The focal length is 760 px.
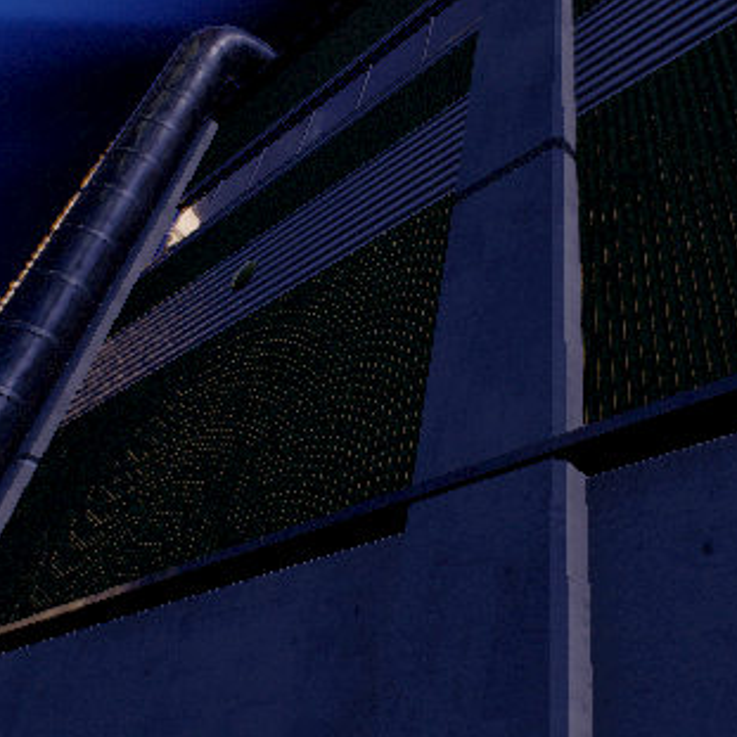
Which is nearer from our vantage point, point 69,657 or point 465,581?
point 465,581

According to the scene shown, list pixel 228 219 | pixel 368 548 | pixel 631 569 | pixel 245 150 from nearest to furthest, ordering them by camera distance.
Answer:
pixel 631 569 → pixel 368 548 → pixel 228 219 → pixel 245 150

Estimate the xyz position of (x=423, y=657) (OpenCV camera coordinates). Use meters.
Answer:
(0.26, 1.24, 3.50)

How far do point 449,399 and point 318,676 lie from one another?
161 centimetres

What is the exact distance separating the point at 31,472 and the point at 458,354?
24.4 ft

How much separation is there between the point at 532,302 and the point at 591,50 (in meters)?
2.78

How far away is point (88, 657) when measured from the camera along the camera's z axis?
6283 millimetres

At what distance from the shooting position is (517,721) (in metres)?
2.99

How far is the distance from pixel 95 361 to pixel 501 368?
8249 millimetres

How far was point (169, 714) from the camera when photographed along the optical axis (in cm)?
509

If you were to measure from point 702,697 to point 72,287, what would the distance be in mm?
8597

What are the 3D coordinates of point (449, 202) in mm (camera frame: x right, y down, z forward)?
(680, -1396, 6079)

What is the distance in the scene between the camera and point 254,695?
457 centimetres

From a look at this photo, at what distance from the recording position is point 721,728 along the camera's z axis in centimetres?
264

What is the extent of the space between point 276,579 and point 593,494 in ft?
7.59

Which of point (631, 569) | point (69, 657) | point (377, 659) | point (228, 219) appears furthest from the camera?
point (228, 219)

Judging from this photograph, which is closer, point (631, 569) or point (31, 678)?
point (631, 569)

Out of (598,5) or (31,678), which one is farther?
(31,678)

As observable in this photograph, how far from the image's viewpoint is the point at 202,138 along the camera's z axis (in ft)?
46.4

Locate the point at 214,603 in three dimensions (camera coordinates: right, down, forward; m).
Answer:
(-1.00, 1.52, 5.40)

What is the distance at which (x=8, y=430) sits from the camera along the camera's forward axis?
8553 mm

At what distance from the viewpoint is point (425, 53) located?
8872 mm

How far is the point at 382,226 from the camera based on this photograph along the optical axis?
6.74 metres
